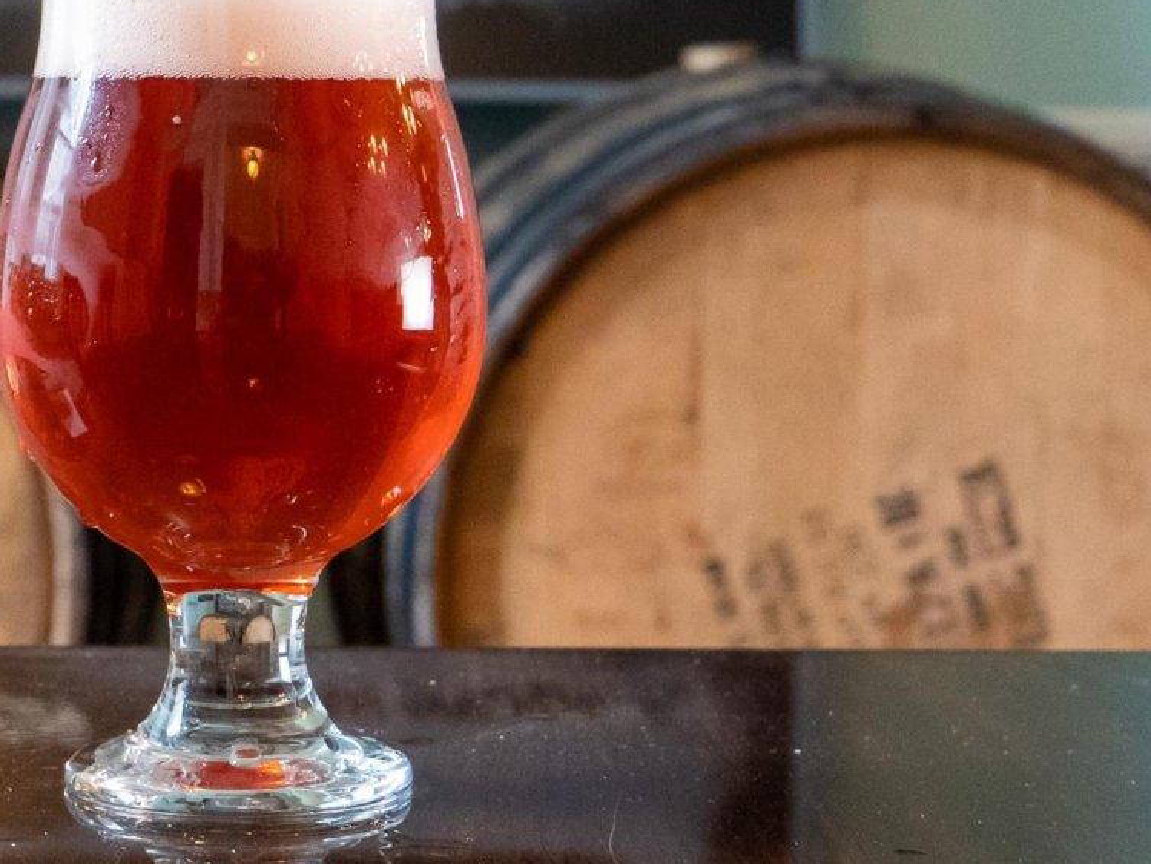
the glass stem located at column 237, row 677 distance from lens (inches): 23.5
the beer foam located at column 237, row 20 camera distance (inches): 23.0
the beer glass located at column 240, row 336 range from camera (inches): 22.5
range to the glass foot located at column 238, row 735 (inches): 23.3
